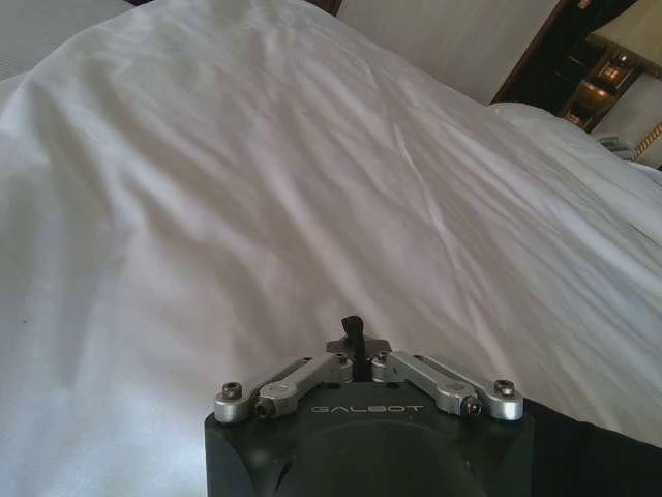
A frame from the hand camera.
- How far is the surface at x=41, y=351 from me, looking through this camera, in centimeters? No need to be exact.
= 17
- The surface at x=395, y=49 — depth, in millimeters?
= 3130
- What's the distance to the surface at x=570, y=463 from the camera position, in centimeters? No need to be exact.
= 22
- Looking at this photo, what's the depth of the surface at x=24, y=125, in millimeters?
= 263
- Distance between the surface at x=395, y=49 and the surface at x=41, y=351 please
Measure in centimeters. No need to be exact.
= 343
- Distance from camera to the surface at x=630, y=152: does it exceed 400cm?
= Nope
